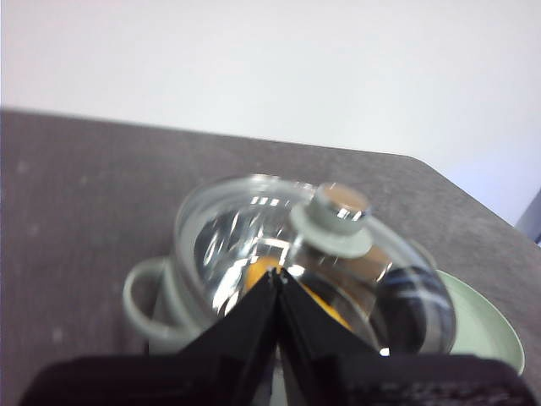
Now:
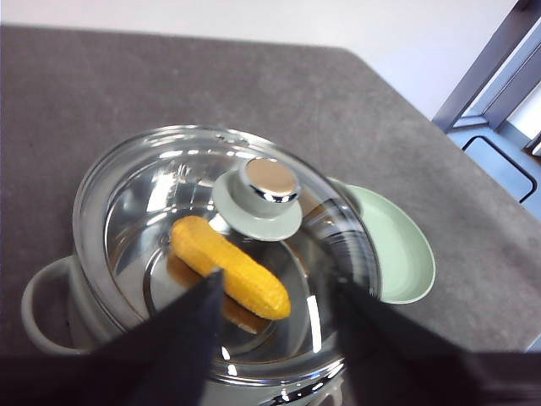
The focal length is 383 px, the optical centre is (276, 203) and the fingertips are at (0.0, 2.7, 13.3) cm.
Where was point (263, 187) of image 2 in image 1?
[339, 201]
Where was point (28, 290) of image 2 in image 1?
[129, 280]
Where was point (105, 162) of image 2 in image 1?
[199, 195]
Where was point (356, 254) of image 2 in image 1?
[429, 304]
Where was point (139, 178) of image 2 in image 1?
[227, 216]
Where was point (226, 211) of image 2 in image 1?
[304, 227]
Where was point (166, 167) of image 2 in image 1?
[250, 214]
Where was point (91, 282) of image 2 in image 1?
[184, 269]
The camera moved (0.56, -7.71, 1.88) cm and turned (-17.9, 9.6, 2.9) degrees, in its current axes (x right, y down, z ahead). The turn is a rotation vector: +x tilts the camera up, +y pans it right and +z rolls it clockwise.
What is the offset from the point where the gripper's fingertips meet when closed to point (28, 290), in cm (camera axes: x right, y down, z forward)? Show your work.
Same point in image 1: (129, 280)
Lens distortion: small
Corrected for the turn = (129, 280) rotated by (17.9, -9.6, -2.9) degrees = (54, 170)
Shift in y = 170 - 290 = -120 px
Pixels from centre = 170 - 203 = -33 px
Depth = (focal length * move down - pixels from centre * move ahead) / shift = (383 * (-7.71) - (-33) * 1.88) / (-120) = (-2952.93 - (-62.04)) / (-120) = -2890.89 / (-120) = 24.1 cm
Right of the camera = (x - centre x) * depth / focal length = (28 - 276) * 24.1 / 383 = -15.6 cm
Down from the camera = (y - centre y) * depth / focal length = (290 - 203) * 24.1 / 383 = 5.5 cm
From the fingertips = (right, down, depth) - fingertips = (-15.6, 5.5, 24.1) - (0.0, 2.7, 13.3) = (-15.6, 2.8, 10.8) cm
If I closed now, would that point be between the fingertips? no
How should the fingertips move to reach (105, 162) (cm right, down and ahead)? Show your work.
Same point in image 1: (199, 195)
Lens distortion: small
Corrected for the turn = (199, 195) rotated by (17.9, -9.6, -2.9) degrees = (118, 73)
Shift in y = 73 - 162 = -89 px
Pixels from centre = 73 - 203 = -130 px
Depth = (focal length * move down - pixels from centre * move ahead) / shift = (383 * (-7.71) - (-130) * 1.88) / (-89) = (-2952.93 - (-244.4)) / (-89) = -2708.53 / (-89) = 30.4 cm
Right of the camera = (x - centre x) * depth / focal length = (105 - 276) * 30.4 / 383 = -13.6 cm
Down from the camera = (y - centre y) * depth / focal length = (162 - 203) * 30.4 / 383 = -3.3 cm
From the fingertips = (right, down, depth) - fingertips = (-13.6, -3.3, 30.4) - (0.0, 2.7, 13.3) = (-13.6, -6.0, 17.1) cm
If I closed now, would that point be between the fingertips? no
